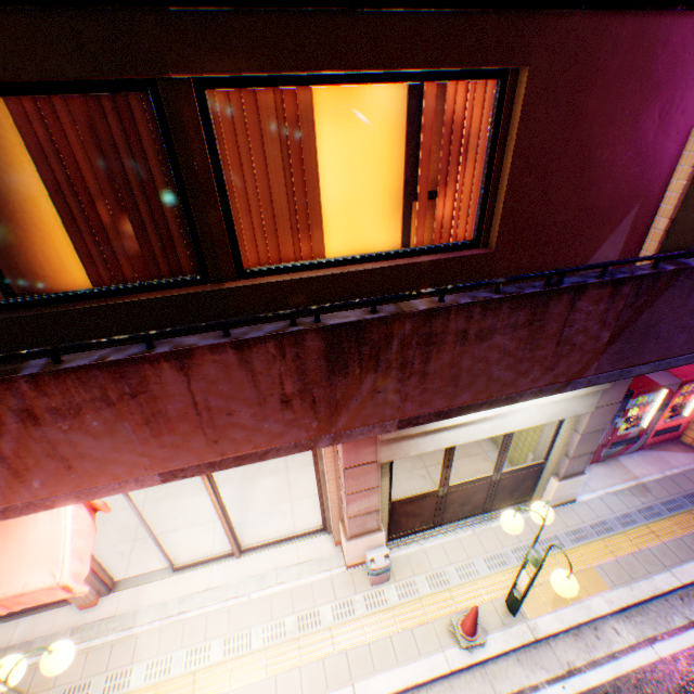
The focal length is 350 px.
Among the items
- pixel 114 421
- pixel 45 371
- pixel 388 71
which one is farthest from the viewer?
pixel 388 71

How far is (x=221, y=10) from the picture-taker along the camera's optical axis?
238 centimetres

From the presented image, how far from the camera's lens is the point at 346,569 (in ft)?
19.9

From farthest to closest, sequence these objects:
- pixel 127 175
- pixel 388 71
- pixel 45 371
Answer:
pixel 127 175, pixel 388 71, pixel 45 371

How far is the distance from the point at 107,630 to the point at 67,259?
18.9ft

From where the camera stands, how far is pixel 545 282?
2721 millimetres

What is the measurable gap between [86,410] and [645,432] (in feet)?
31.8

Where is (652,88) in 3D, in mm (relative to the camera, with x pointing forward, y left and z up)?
(3412, -3002, 2543)

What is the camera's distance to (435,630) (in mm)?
5293

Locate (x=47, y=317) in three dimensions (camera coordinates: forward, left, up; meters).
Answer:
(3.14, 2.72, 0.27)

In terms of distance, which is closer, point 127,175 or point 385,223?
point 127,175

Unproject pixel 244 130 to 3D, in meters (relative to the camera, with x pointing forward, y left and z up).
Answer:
(3.07, 0.91, 1.92)

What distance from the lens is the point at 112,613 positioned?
5.67 metres

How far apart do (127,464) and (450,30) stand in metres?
4.20

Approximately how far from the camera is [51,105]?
2.69 metres

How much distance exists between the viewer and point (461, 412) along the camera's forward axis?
3.25 meters

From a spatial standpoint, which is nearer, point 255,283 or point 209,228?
point 209,228

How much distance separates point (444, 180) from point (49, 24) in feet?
11.0

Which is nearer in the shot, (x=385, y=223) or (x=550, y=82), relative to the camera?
(x=550, y=82)

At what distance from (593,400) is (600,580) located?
3.14 m

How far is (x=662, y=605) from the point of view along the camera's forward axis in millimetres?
5590

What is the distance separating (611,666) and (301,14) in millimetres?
8540

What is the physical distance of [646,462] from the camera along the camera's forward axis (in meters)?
7.61
